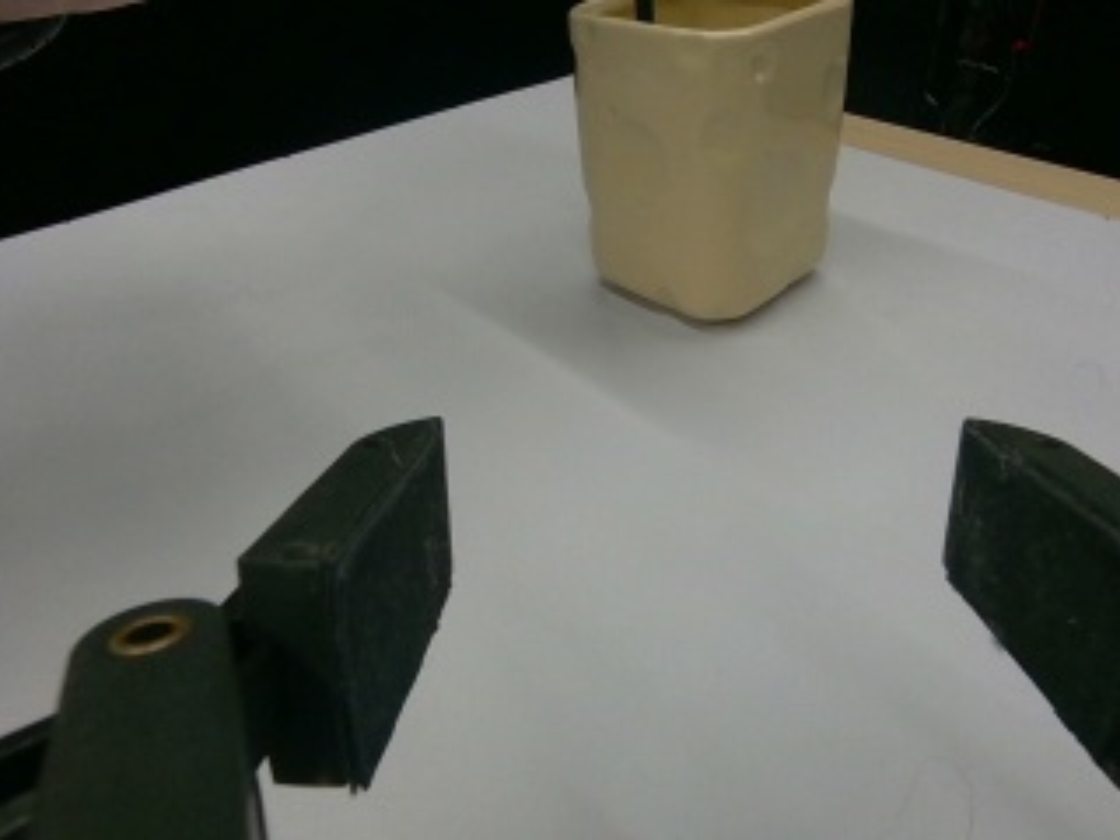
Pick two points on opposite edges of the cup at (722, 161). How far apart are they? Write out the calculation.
True size ~ 9.6 cm
Endpoints: (582, 161), (834, 161)
Apparent size = 834 - 582 = 252 px
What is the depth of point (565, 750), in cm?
17.0
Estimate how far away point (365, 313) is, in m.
0.328
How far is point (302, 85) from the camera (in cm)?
67.9
